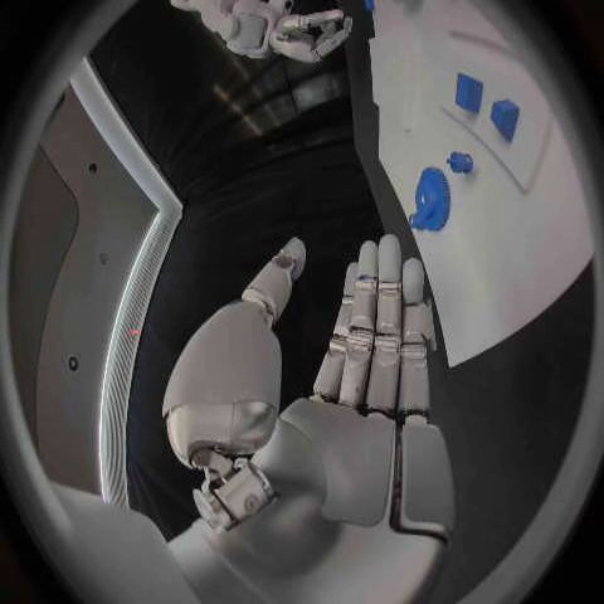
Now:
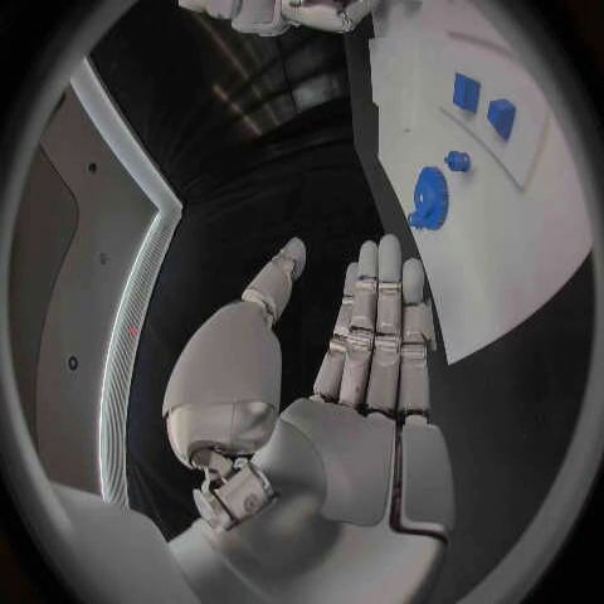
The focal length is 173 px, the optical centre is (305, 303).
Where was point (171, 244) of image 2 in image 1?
[171, 245]
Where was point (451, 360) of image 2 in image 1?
[452, 362]
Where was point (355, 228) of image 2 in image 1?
[355, 228]
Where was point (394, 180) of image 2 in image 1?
[395, 181]
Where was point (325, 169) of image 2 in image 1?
[325, 169]
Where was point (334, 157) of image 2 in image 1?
[334, 158]
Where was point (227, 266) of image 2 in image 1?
[227, 266]
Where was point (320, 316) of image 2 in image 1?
[320, 317]
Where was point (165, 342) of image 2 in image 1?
[165, 343]
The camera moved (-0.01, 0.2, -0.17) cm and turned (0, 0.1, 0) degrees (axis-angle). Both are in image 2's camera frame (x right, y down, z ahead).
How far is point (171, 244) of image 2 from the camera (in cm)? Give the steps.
Same point in image 1: (171, 245)
Lens distortion: too large to triangulate
Depth by eye ≈ 131.6 cm
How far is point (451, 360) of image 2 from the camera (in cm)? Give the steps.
Same point in image 1: (452, 362)
Lens distortion: too large to triangulate
Depth by eye ≈ 15.7 cm
